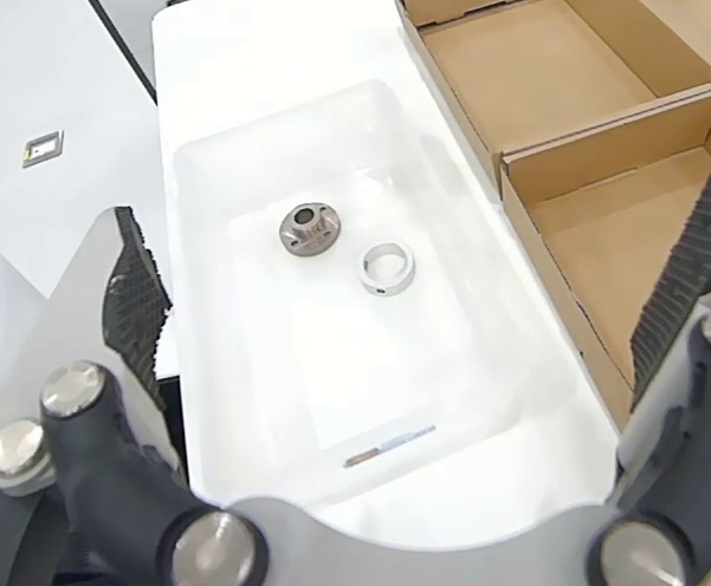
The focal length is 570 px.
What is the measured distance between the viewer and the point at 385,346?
1.538 feet

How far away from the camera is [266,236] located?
55.0cm

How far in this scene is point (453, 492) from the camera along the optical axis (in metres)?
0.406

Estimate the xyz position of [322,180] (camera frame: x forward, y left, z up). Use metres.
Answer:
(0.572, 0.040, 0.112)

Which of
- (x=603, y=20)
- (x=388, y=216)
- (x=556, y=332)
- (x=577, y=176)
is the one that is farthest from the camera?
(x=603, y=20)

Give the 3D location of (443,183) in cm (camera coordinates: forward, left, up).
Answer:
(53.0, -7.6, 10.2)

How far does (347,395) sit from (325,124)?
0.821 feet

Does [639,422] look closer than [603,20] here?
Yes

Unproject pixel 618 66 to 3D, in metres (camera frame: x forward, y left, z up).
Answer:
(0.559, -0.279, 0.241)

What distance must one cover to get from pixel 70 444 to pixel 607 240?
0.461 m

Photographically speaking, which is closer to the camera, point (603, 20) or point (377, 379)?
point (377, 379)

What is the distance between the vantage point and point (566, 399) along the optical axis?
413 mm

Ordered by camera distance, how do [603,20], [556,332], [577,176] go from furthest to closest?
[603,20], [577,176], [556,332]

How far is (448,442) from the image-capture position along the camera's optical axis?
1.386 ft

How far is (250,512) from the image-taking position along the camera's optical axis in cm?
6.9

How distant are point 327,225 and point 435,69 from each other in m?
0.191

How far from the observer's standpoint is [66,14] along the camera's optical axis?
2.157 meters

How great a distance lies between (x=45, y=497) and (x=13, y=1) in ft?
9.518

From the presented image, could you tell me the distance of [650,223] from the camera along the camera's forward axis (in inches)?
18.15

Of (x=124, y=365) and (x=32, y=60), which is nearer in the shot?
(x=124, y=365)

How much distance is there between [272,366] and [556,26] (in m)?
0.489

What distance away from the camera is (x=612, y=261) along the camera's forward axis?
1.490ft

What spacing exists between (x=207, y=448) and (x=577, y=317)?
10.96 inches
